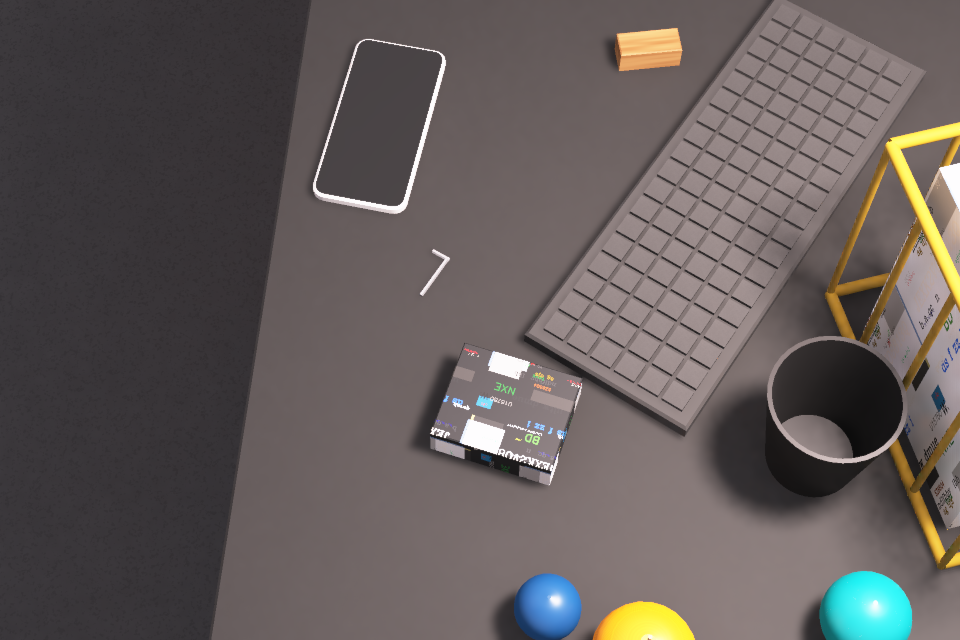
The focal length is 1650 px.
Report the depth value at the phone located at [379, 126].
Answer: 1.22 metres.
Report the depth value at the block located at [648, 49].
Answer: 1.24 metres.
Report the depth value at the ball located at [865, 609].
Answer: 1.01 metres.
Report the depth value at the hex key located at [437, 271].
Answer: 1.17 metres.
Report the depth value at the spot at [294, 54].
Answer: 2.12 metres.
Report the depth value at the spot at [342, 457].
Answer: 1.11 metres.
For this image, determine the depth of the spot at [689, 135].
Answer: 1.21 metres.
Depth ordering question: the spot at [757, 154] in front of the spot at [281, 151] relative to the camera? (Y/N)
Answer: Y.
